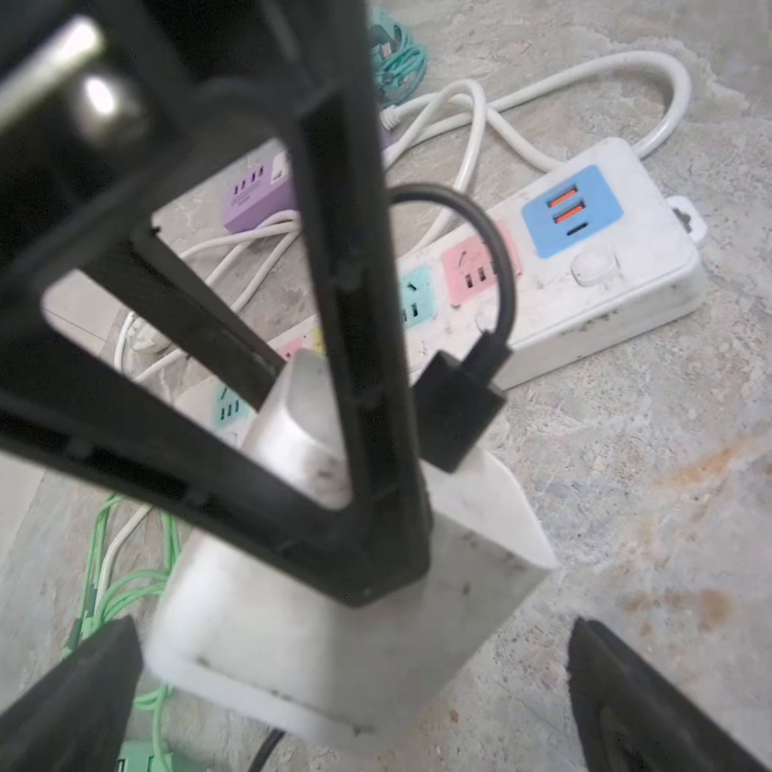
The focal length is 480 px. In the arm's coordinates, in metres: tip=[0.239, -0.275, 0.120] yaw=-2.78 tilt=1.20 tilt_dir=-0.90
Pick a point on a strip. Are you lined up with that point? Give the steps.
Strip: at (611, 279)
Where the gripper would land if lowered straight down: (346, 645)
Offset right in the image ≈ 0.064 m
Offset up in the image ≈ 0.118 m
Image right, in the arm's axes = (cos(yaw), sin(yaw)) = (cos(-2.78), sin(-2.78)) = (-0.935, -0.354)
Image up, in the arm's axes = (-sin(yaw), cos(yaw)) = (0.354, -0.935)
Move = offset right × image right + offset up × image up = 0.064 × (-0.935, -0.354) + 0.118 × (0.354, -0.935) = (-0.018, -0.133) m
Goal = tip + move = (0.239, -0.275) + (-0.018, -0.133) = (0.221, -0.408) m
Length of the move = √((-0.018)² + (-0.133)²) = 0.134 m
Lined up (within 0.02 m)? 0.134 ≥ 0.02, so no
